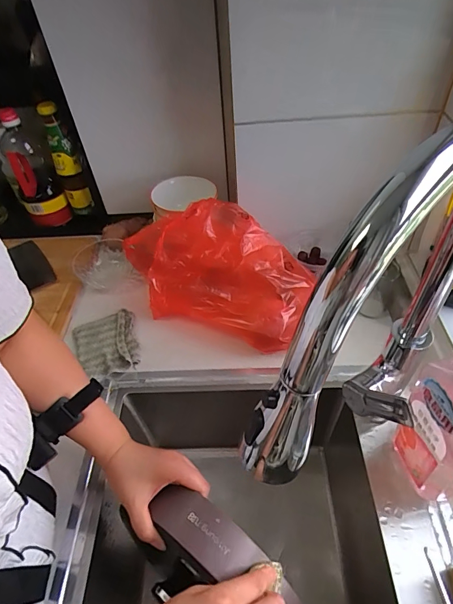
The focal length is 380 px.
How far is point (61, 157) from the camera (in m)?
0.759
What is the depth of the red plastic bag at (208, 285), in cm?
64.3
